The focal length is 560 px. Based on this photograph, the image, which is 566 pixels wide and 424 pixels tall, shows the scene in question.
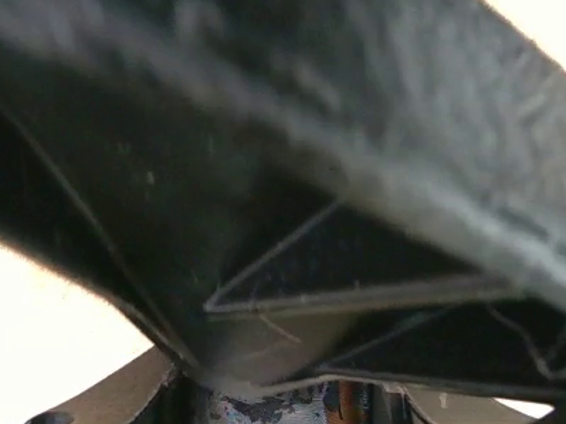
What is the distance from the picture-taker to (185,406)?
0.299 ft

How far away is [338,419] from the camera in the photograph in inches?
4.31

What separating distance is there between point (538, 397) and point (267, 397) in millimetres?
61

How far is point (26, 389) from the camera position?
0.507 feet

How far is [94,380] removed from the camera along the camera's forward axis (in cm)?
15.5

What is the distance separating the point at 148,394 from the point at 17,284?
0.272 feet

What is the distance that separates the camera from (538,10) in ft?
0.46

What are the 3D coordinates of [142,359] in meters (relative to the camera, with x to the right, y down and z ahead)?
(-0.026, 0.027, 0.101)

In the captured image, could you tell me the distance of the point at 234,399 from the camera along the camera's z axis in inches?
4.20

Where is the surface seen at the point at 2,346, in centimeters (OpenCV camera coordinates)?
(-7.7, 3.7, 15.2)

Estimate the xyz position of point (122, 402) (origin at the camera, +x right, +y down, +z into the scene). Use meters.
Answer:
(-0.023, 0.028, 0.080)

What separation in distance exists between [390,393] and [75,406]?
0.152ft

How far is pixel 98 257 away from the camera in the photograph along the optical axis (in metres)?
0.06

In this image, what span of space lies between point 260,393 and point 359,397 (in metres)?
0.02

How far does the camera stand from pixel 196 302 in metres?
0.07

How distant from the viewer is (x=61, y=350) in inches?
6.01
